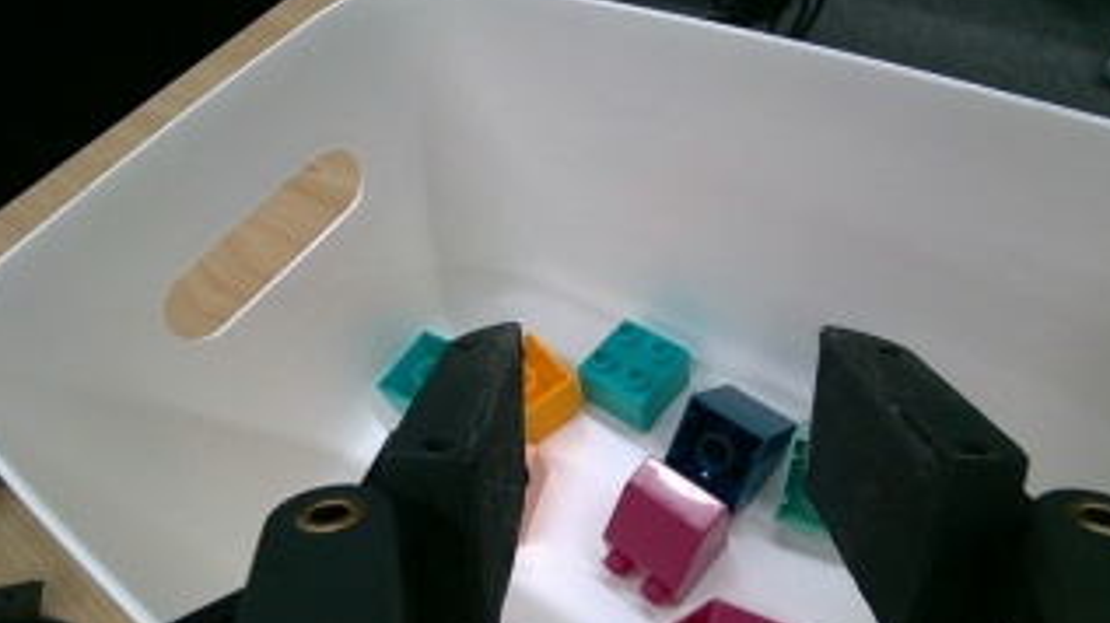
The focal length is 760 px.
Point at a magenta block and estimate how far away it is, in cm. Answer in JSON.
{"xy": [667, 523], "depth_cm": 24.1}
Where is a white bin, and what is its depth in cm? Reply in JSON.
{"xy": [737, 187], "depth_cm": 23.2}
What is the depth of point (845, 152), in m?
0.199
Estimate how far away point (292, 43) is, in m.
0.230
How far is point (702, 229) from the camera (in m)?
0.256
